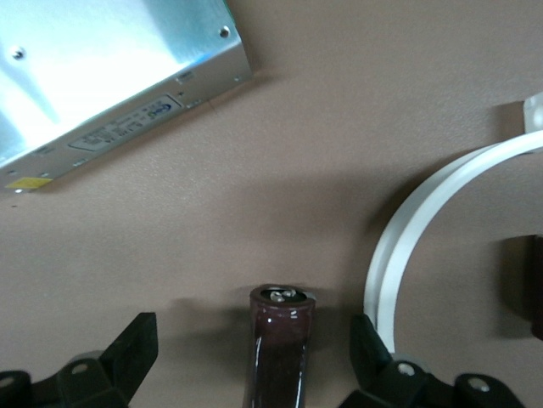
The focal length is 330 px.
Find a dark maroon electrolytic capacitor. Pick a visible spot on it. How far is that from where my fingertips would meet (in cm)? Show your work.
Where the fingertips would meet: pixel (253, 332), depth: about 16.4 cm
Dark maroon electrolytic capacitor: pixel (280, 341), depth: about 13.9 cm
Forward = object depth - fingertip depth = 13.9 - 16.4 = -2.5 cm
Right of the fingertips: about 1.3 cm
Down from the fingertips: about -0.6 cm
Total distance = sqrt(forward^2 + right^2 + down^2) = sqrt((-2.5)^2 + 1.3^2 + (-0.6)^2) = 2.9 cm
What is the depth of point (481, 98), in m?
0.156
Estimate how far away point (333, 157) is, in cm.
16.0
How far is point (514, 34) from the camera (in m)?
0.154
